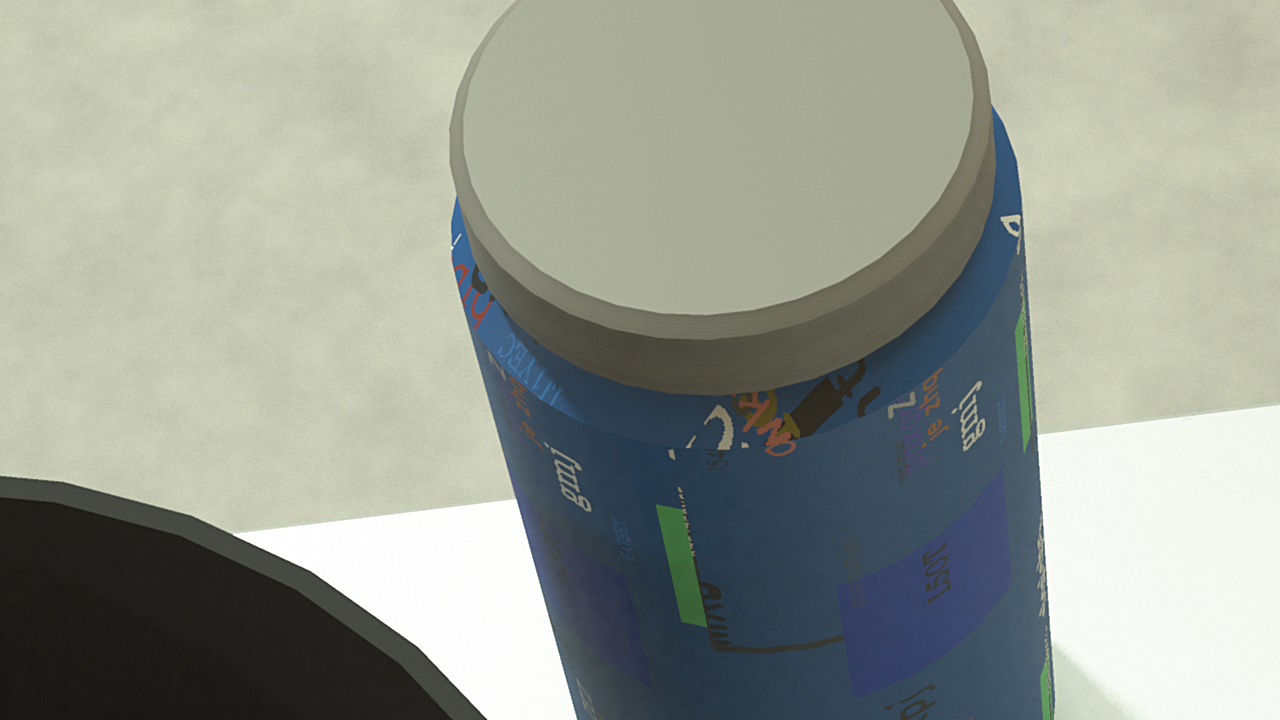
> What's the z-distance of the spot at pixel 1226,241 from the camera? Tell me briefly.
1546 mm.
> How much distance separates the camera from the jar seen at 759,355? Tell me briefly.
Looks like 422 mm.
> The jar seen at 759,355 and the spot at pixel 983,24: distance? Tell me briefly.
Roughly 1222 mm in a straight line.
